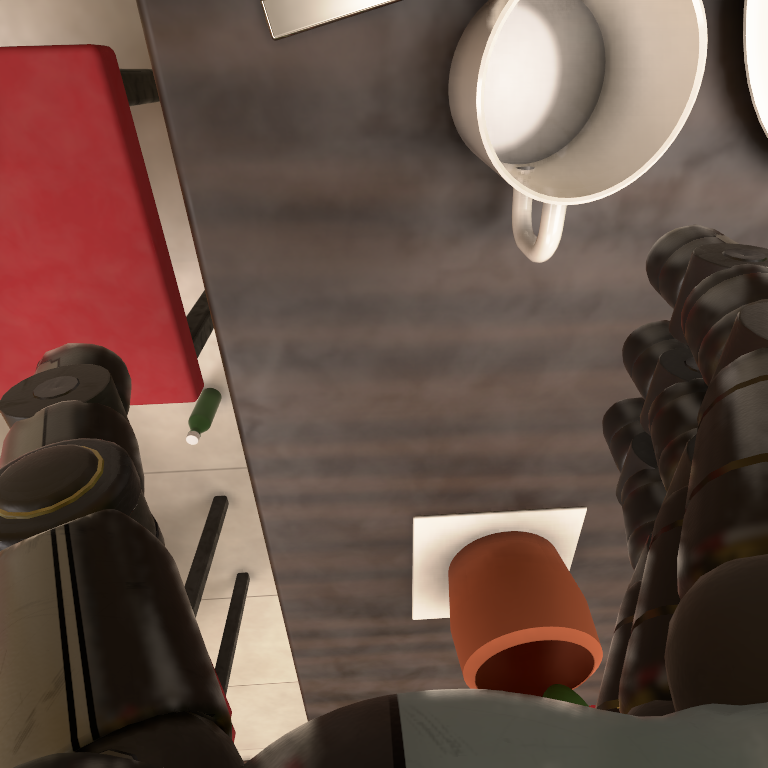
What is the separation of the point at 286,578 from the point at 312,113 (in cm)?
40.7

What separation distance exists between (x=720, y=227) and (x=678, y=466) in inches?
11.13

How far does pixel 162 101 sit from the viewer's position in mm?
262

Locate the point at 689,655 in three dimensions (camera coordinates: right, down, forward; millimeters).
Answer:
(29, 26, 46)

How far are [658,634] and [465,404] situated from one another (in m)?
0.307

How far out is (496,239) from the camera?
0.309 metres

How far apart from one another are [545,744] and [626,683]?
0.054m

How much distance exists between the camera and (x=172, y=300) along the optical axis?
2.126ft

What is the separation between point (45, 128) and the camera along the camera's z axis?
1.716 feet

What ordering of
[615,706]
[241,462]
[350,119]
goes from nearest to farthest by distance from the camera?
1. [615,706]
2. [350,119]
3. [241,462]

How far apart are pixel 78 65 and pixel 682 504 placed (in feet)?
2.116

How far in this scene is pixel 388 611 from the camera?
52.1 cm

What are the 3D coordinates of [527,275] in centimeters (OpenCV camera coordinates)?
(9.5, -7.2, 32.4)

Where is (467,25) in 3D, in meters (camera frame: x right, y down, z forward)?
(0.042, -0.180, 0.244)

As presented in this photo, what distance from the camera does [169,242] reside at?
1.036m

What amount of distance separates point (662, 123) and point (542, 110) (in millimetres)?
75

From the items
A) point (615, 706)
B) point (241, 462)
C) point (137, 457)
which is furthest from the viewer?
point (241, 462)

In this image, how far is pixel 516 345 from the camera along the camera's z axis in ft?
1.155

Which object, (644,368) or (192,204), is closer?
(644,368)

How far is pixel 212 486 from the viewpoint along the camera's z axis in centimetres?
141.9

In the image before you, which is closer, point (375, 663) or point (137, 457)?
point (137, 457)

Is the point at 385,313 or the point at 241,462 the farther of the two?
the point at 241,462

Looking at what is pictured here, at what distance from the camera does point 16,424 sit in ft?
0.378
